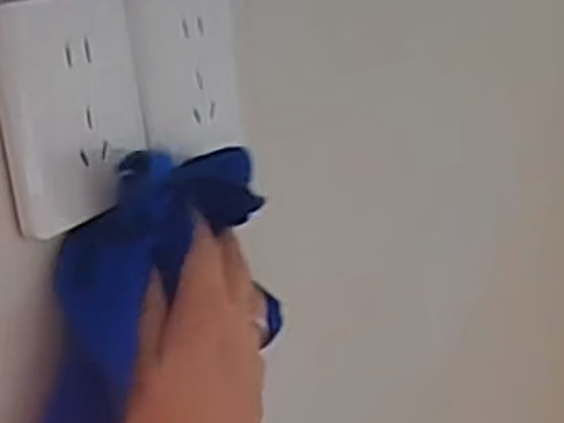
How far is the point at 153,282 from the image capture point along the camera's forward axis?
37.1cm

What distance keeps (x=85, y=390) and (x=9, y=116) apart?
10.4cm

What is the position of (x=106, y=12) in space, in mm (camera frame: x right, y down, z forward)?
(-71, -80, 377)

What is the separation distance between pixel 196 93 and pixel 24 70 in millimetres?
116

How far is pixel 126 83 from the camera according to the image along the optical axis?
15.44 inches

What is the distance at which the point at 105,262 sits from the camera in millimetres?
352

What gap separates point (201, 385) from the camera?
335 mm

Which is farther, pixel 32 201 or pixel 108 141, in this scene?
pixel 108 141

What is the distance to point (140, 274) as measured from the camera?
0.349 m

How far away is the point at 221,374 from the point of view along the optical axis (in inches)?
13.54

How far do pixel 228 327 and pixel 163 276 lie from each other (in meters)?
0.034

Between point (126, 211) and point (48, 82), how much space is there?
0.190ft

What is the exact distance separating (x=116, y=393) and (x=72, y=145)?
0.097m

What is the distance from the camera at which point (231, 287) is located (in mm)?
380

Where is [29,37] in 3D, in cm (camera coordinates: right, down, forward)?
(-9.2, -6.3, 33.4)

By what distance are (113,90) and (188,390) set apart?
0.130 m

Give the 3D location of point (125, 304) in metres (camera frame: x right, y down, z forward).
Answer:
(-0.059, 0.034, 0.344)

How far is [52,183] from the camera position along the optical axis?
0.347m

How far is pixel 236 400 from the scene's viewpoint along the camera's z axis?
1.163 ft
